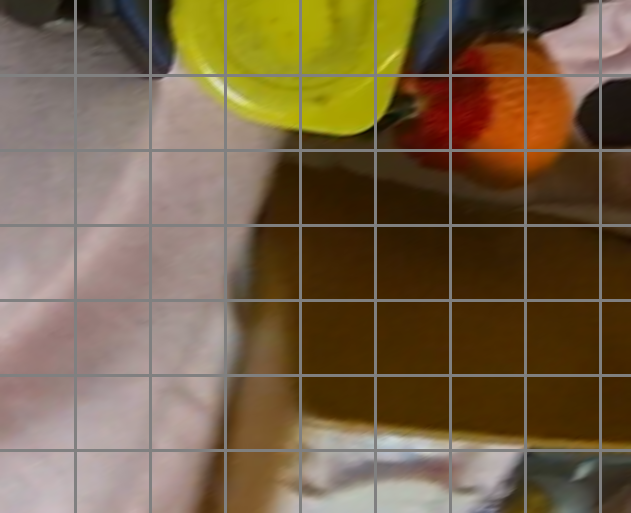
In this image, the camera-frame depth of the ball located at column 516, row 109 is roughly 0.191 metres.
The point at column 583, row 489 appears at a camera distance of 0.275 metres.
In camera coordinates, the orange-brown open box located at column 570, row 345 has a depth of 0.175 metres.
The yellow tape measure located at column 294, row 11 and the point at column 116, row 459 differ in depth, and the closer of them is the yellow tape measure located at column 294, row 11.
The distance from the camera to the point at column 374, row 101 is 0.131 metres.
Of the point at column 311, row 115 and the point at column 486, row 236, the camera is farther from the point at column 486, row 236.
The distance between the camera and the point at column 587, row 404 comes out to 0.154 metres.
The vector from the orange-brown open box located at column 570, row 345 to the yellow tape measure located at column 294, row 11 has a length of 0.107 metres.
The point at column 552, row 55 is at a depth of 0.207 metres.
